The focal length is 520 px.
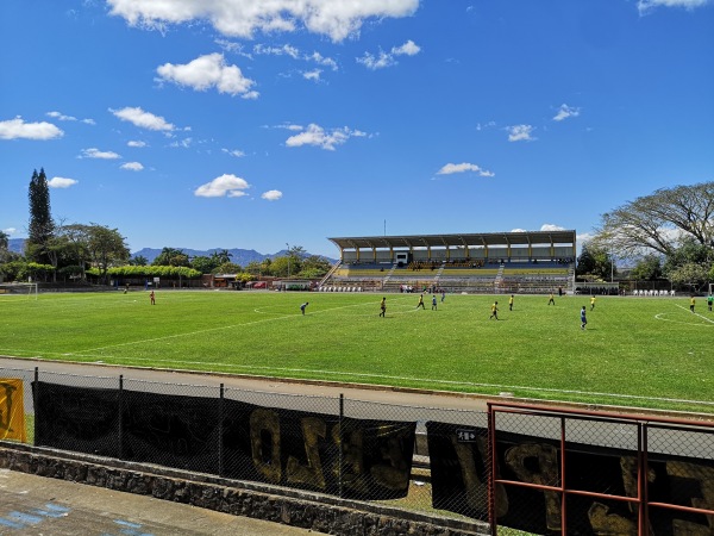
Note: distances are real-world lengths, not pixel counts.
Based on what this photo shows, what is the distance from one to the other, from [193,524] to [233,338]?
19.9m

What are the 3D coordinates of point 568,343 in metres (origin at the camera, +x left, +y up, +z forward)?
(-10.01, -3.58, 24.59)

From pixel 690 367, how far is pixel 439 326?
1534 centimetres

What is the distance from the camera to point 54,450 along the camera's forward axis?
10.1 m

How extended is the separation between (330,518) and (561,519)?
10.9ft

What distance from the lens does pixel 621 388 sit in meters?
15.3

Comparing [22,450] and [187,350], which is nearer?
[22,450]

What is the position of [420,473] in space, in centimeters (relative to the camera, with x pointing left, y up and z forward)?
(-107, -345, 873)

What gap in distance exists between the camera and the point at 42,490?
9367 mm

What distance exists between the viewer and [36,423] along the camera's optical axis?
10.3m

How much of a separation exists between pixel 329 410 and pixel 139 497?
4.72m

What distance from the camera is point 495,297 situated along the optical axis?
6681cm

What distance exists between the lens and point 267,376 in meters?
17.3

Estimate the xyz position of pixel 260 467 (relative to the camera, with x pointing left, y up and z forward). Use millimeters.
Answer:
(1602, -3292, 8570)

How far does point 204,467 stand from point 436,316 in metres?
31.9

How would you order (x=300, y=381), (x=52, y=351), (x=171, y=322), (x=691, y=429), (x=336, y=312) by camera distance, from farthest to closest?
(x=336, y=312), (x=171, y=322), (x=52, y=351), (x=300, y=381), (x=691, y=429)

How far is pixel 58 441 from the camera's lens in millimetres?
10172

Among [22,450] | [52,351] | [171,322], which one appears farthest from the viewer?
[171,322]

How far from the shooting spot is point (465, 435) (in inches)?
284

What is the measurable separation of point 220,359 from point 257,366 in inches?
98.4

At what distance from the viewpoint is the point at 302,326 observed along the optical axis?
32969 millimetres

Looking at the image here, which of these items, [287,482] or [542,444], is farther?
[287,482]
